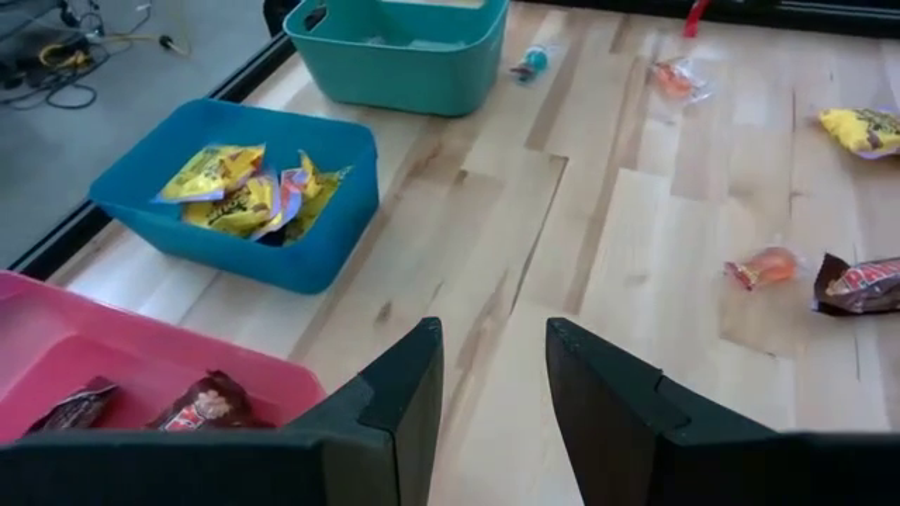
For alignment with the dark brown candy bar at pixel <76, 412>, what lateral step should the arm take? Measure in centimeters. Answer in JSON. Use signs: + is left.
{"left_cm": 23.7}
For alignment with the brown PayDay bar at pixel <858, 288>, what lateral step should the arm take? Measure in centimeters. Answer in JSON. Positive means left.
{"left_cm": -24.1}
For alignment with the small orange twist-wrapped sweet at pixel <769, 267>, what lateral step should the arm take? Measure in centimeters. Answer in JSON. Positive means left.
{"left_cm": -20.8}
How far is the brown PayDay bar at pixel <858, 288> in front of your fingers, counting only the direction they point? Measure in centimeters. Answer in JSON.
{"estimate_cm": 16.1}
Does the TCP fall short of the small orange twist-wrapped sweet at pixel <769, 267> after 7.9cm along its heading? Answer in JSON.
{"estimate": true}
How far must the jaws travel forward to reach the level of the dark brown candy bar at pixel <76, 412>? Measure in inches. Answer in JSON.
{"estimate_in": 4.9}
